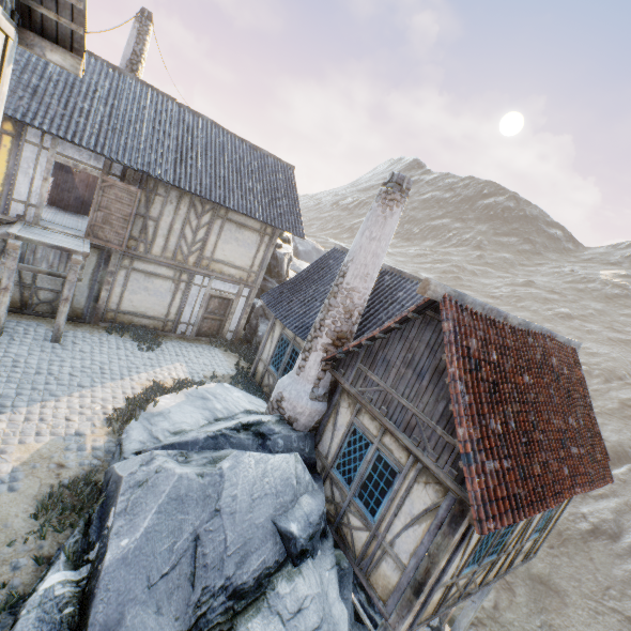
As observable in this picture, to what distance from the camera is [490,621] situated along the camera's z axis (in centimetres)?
1793

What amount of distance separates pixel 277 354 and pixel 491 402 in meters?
7.51

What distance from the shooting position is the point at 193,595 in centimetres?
515

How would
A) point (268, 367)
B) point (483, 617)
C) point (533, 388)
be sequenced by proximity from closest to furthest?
point (533, 388), point (268, 367), point (483, 617)

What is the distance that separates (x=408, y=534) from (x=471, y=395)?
2.90 metres

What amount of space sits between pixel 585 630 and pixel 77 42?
30.9 metres

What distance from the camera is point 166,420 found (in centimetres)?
867

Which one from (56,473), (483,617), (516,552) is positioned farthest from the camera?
(483,617)

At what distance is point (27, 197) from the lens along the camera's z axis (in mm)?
10439

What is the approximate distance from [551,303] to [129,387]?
68.1m

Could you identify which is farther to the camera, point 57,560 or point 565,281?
point 565,281

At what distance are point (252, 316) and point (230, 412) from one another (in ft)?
25.9

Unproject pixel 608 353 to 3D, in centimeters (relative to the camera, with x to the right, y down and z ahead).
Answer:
(3863, 496, 4501)

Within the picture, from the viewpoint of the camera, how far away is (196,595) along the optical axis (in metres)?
5.17

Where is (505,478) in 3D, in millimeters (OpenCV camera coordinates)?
(3248, 2781, 5869)

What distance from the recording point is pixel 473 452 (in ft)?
18.3

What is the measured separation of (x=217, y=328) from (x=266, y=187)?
22.0ft

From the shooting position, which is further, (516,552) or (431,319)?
(516,552)

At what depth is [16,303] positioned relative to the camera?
37.2ft

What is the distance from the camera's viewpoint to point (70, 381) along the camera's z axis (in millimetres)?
9311

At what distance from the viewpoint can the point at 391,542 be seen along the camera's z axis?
262 inches

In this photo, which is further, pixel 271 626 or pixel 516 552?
pixel 516 552

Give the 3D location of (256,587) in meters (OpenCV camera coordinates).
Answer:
(-1.00, 4.58, 5.84)
